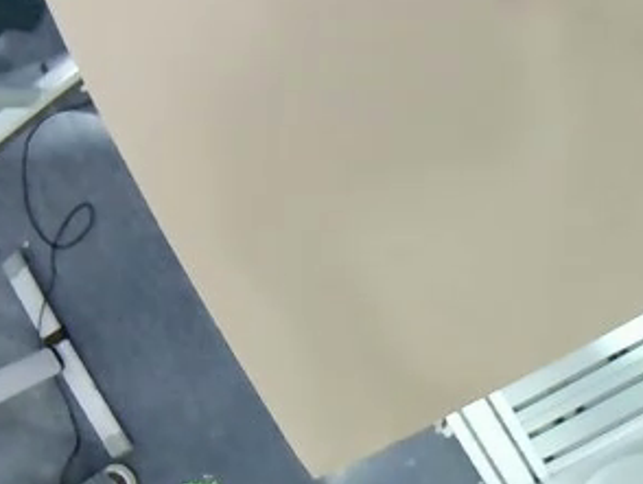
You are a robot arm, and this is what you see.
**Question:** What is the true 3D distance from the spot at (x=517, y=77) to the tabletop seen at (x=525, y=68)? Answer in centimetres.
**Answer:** 0.9cm

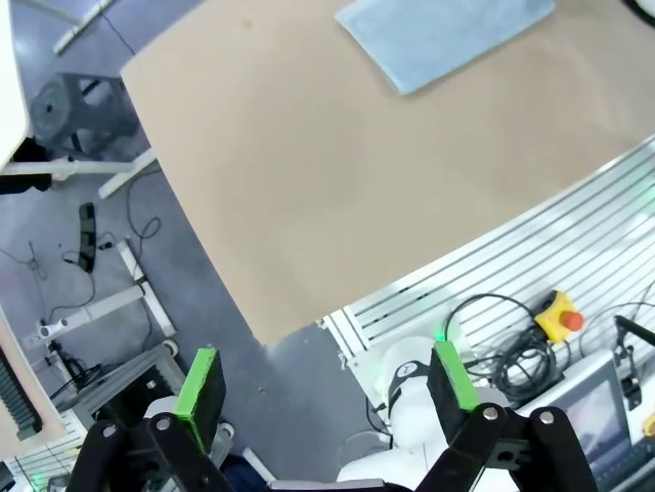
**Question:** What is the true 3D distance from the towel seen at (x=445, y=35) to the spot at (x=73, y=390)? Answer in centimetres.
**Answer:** 253.4cm

